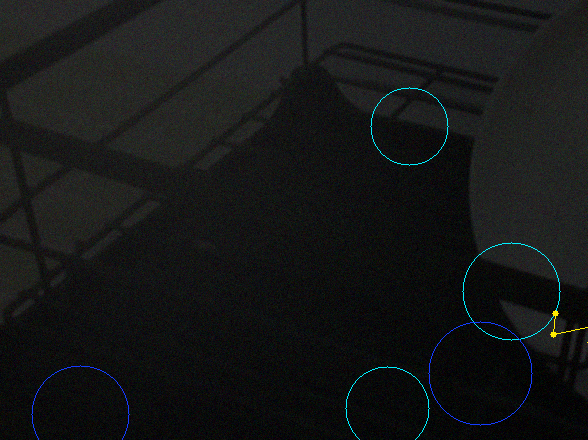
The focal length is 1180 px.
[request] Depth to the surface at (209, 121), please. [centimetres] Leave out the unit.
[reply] 64
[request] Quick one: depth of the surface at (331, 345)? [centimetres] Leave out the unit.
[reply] 45
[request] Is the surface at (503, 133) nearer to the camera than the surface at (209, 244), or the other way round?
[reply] surface at (503, 133)
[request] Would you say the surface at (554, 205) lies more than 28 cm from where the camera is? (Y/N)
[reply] Y.
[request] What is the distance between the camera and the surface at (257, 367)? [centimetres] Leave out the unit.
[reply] 46
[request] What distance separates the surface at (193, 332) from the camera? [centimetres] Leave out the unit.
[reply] 48
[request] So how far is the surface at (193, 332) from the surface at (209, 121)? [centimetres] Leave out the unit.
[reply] 19
